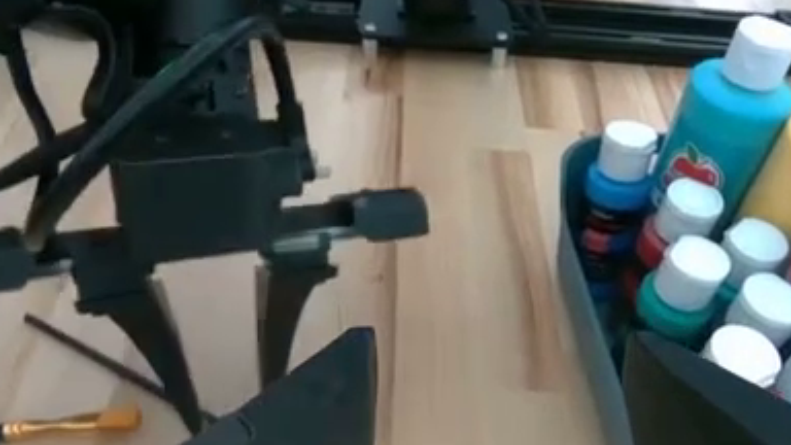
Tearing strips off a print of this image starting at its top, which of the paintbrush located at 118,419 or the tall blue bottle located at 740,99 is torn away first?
The tall blue bottle

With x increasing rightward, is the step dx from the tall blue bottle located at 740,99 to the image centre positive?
No

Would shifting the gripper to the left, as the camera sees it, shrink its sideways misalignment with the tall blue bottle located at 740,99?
No

